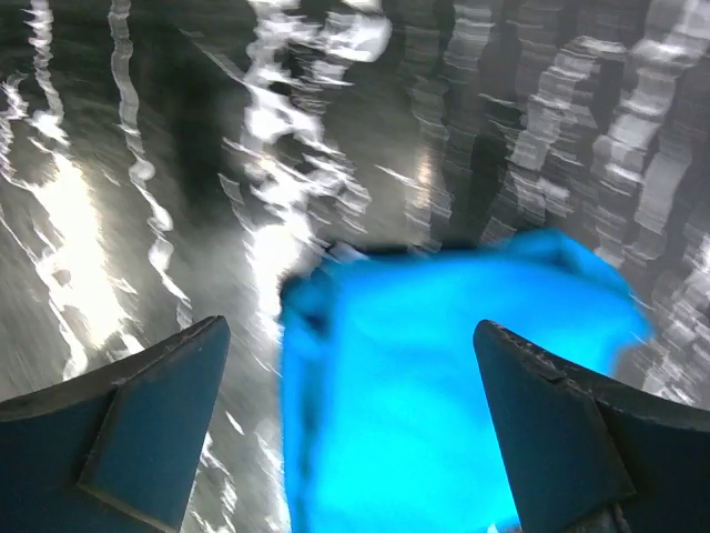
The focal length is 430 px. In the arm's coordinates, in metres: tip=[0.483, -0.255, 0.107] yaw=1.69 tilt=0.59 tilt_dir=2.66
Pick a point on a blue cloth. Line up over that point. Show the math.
Blue cloth: pixel (391, 444)
Where the gripper would land: (293, 248)
Error right in the picture ≈ 0.046 m
Error up in the picture ≈ -0.114 m
Picture right, in the arm's axes = (cos(yaw), sin(yaw)) = (cos(1.69), sin(1.69)) = (-0.119, 0.993)
Picture up, in the arm's axes = (-sin(yaw), cos(yaw)) = (-0.993, -0.119)
Move = error right × picture right + error up × picture up = 0.046 × (-0.119, 0.993) + (-0.114) × (-0.993, -0.119) = (0.108, 0.059) m
Target = tip + move = (0.483, -0.255) + (0.108, 0.059) = (0.591, -0.196) m
Distance to move = √(0.108² + 0.059²) = 0.123 m
Lined up already (within 0.02 m)? 0.123 ≥ 0.02, so no
